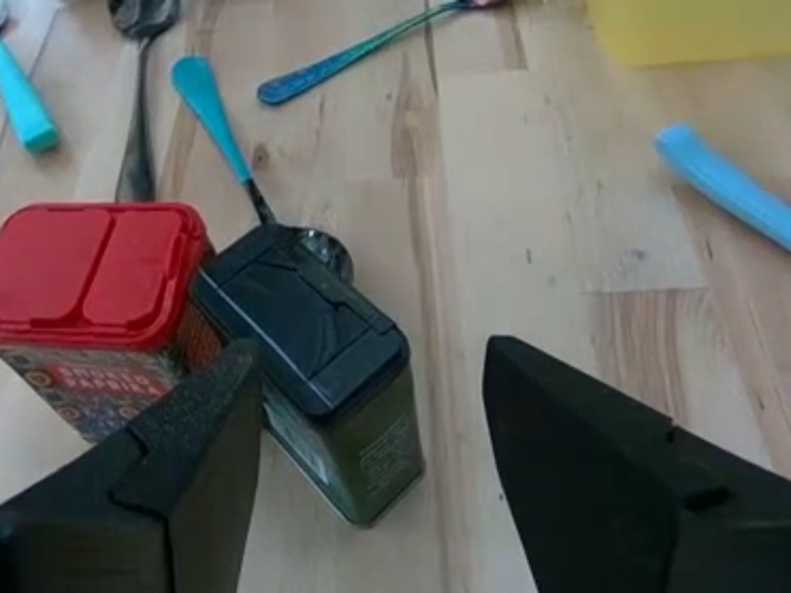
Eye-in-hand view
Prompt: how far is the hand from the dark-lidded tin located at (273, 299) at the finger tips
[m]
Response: About 0.066 m.

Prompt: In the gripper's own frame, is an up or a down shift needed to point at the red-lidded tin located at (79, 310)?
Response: Down.

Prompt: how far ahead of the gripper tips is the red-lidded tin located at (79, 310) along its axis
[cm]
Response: About 6.9 cm.

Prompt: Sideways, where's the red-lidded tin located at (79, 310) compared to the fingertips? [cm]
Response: Left 7.1 cm.

